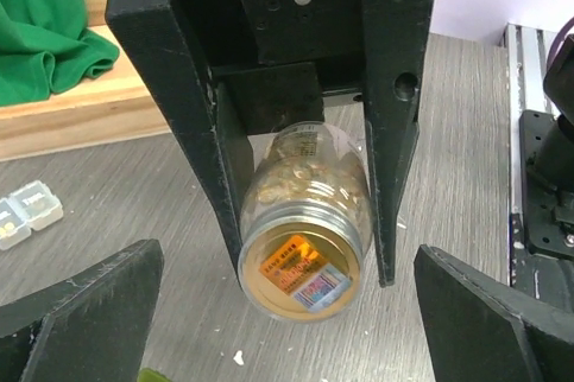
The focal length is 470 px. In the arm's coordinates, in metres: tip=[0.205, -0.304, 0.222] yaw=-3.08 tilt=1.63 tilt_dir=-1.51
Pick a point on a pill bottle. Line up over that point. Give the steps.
Pill bottle: at (308, 209)
Going straight down, the gripper lands at: (286, 251)
Offset right in the image ~ 0.008 m
Offset up in the image ~ 0.009 m
Image right, in the arm's axes = (cos(yaw), sin(yaw)) = (cos(-3.08), sin(-3.08)) = (-0.998, -0.062)
Image up, in the arm's axes = (-sin(yaw), cos(yaw)) = (0.062, -0.998)
Move = offset right * image right + offset up * image up = 0.008 * (-0.998, -0.062) + 0.009 * (0.062, -0.998) = (-0.007, -0.009) m
New position = tip + move = (0.205, -0.304) + (-0.007, -0.009) = (0.198, -0.313) m
Distance to move = sqrt((-0.007)**2 + (-0.009)**2) = 0.011 m
Lined up to begin with (within 0.02 m)? 0.011 < 0.02, so yes
